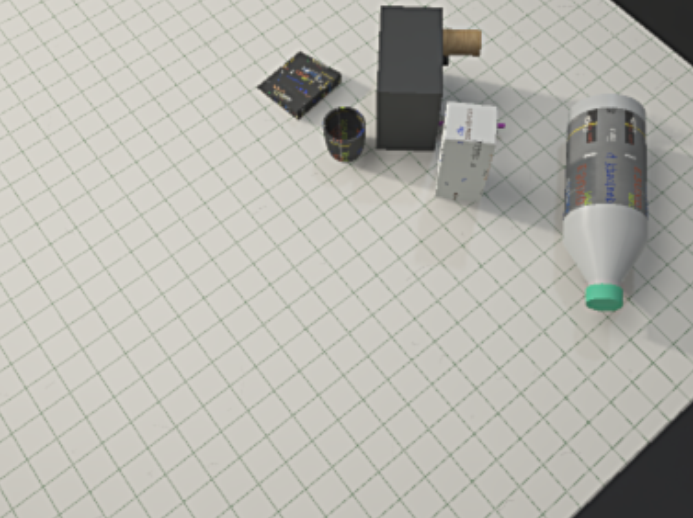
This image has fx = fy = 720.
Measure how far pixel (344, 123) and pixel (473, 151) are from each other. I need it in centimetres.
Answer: 15 cm
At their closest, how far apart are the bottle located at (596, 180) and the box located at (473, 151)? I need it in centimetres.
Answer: 7 cm
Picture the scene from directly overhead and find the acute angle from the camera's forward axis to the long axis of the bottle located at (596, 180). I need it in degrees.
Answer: 14°
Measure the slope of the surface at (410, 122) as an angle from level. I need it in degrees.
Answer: 90°
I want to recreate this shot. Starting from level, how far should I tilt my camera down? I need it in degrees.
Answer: 66°
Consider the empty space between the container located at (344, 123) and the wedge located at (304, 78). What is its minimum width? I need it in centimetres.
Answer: 4 cm
